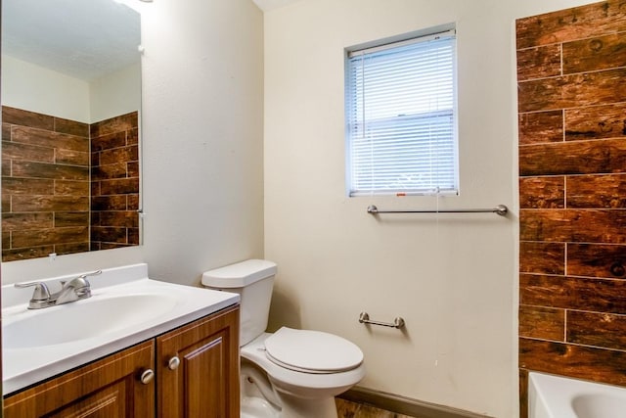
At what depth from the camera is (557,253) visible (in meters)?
1.48

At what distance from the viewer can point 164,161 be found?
1438mm

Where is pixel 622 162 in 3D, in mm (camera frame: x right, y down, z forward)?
(1259, -191, 1368)

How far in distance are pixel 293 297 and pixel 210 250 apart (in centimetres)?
64

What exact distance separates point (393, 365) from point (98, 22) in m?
2.03

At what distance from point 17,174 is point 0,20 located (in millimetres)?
813

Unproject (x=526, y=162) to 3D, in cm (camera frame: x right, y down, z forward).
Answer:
(96, -21, 151)

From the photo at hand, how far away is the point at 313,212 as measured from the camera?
1.98 meters

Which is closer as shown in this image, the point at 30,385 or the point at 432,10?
the point at 30,385

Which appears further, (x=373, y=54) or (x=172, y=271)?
(x=373, y=54)

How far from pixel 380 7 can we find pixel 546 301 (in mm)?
1666

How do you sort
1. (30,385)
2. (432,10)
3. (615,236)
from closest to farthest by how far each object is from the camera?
(30,385)
(615,236)
(432,10)

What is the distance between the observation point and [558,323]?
1.48 meters

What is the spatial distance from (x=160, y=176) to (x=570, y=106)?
5.83 feet

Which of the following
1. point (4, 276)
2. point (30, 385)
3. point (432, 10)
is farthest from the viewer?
point (432, 10)

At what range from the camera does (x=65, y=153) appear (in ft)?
3.66

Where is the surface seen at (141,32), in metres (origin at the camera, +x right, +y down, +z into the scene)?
(-0.69, -0.70, 1.34)

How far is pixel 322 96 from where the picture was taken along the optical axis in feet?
6.37

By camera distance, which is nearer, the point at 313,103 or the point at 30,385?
the point at 30,385

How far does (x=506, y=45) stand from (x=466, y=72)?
7.6 inches

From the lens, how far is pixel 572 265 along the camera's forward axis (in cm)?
145

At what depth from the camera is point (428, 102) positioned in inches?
69.2

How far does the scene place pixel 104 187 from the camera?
4.04 ft
